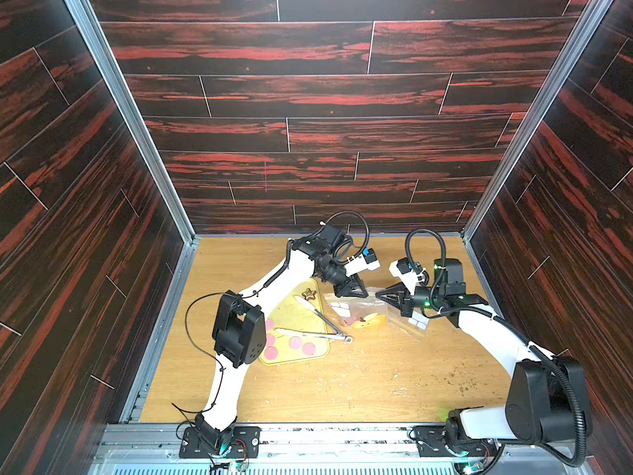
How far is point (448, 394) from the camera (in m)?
0.833
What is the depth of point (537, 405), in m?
0.420
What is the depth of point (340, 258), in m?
0.738
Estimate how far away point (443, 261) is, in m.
0.668
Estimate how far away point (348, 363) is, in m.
0.882
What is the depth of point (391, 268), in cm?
73.3
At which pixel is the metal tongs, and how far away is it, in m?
(336, 335), 0.911 m
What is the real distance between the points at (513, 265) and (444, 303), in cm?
48.5
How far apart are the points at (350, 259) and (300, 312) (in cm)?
32.8
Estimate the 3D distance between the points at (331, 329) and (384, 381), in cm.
22.1
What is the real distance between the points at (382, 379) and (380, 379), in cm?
0.5
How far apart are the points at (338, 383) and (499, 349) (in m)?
0.451
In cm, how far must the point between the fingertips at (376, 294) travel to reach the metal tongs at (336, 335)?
19.6
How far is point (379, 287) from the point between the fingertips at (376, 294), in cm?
3.0
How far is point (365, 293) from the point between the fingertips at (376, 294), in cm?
3.5
